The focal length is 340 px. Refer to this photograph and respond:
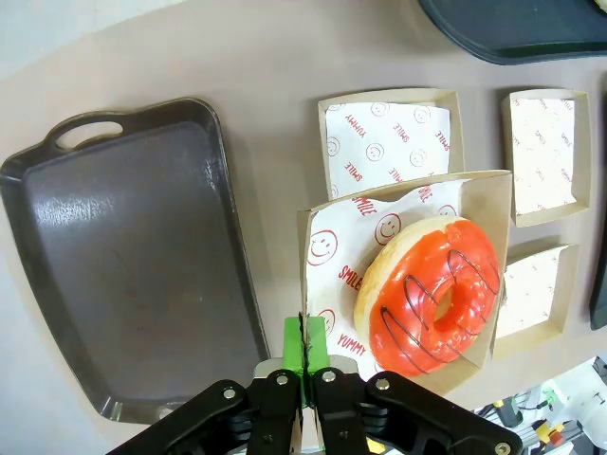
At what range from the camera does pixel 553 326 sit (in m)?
0.395

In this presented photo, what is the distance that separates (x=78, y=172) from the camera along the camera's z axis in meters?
0.312

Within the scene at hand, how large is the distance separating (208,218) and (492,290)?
261 mm

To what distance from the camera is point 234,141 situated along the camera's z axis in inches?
12.39

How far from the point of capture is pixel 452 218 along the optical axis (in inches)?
6.20

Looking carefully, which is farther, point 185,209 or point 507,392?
point 507,392

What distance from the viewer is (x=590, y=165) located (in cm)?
32.1

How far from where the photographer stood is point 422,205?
160 millimetres

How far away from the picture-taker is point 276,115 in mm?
308

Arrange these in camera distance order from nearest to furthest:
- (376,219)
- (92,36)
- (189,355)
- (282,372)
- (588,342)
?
(282,372), (376,219), (92,36), (189,355), (588,342)

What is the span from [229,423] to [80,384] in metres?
0.439

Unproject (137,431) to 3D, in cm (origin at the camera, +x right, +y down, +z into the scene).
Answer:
(-26.6, 32.1, 43.9)

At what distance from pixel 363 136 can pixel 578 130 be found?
0.946 ft

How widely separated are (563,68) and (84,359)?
2.387ft

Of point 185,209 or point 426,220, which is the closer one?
point 426,220

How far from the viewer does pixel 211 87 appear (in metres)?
0.298

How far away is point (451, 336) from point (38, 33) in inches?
19.26

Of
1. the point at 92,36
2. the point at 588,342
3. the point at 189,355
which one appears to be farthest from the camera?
the point at 588,342

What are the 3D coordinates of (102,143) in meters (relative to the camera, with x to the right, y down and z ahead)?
(-0.206, -0.091, 0.304)

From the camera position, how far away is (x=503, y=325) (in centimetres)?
39.7

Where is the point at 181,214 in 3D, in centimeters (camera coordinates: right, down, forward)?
(-12.2, -1.7, 33.0)

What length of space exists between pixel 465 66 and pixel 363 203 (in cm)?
26.0

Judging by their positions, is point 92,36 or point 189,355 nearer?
point 92,36
